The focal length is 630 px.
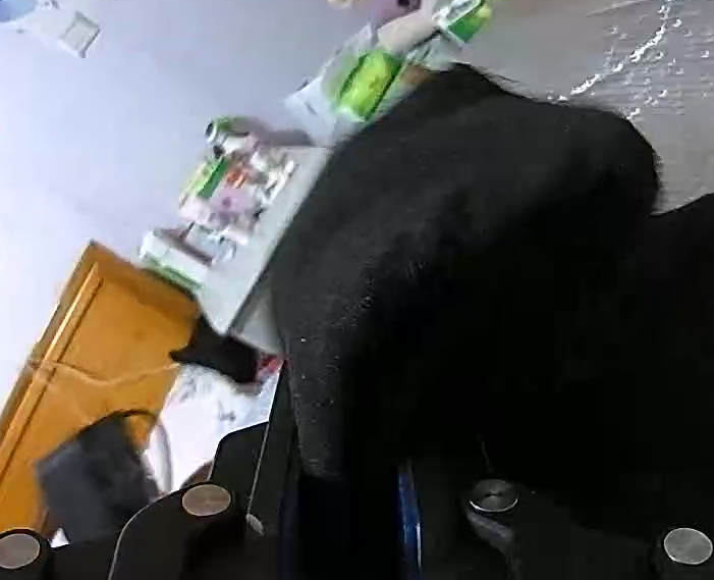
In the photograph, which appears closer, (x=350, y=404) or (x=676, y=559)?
(x=676, y=559)

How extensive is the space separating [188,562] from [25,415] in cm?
154.3

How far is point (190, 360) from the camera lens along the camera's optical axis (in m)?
1.322

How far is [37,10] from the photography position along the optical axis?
4.361 feet

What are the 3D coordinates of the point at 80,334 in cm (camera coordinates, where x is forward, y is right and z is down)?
(138.0, -64.6, 11.8)

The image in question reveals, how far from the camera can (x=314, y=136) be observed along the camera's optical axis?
1.519 metres

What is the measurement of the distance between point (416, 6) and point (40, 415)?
1.239 meters

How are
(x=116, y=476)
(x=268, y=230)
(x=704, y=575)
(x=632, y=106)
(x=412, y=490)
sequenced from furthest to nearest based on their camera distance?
(x=268, y=230)
(x=632, y=106)
(x=116, y=476)
(x=412, y=490)
(x=704, y=575)

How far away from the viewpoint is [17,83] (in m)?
1.346

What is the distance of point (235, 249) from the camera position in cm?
133.3

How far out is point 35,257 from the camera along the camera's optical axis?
1.427 metres

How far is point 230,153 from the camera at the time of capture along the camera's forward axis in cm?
142.1

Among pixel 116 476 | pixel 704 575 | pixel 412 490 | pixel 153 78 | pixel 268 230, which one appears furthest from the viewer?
pixel 153 78

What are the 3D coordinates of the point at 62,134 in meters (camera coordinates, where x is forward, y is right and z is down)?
(1.411, -0.736, -0.371)

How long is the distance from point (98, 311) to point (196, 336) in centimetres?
25.7

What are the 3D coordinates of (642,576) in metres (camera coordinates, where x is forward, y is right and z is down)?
(0.068, 0.035, 0.037)

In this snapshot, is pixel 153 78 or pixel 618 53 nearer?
pixel 618 53

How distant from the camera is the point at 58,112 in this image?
1397 mm

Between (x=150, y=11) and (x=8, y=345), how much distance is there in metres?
0.927

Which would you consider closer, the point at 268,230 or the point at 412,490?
the point at 412,490

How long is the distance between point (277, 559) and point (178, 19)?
1626 mm

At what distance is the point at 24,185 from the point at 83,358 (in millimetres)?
453

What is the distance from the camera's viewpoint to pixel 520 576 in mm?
65
